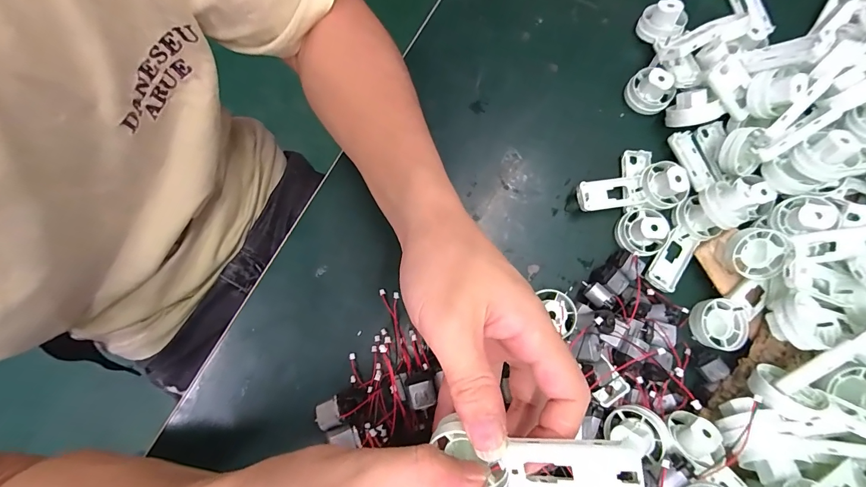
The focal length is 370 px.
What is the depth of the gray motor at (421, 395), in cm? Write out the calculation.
Endpoints: (407, 396), (436, 396)
Actual size ≈ 2.0 cm
Size in the image = 436 − 407 = 29 px
Depth = focal length × actual size / size in the image = 370 × 2.0 / 29 = 25.5 cm
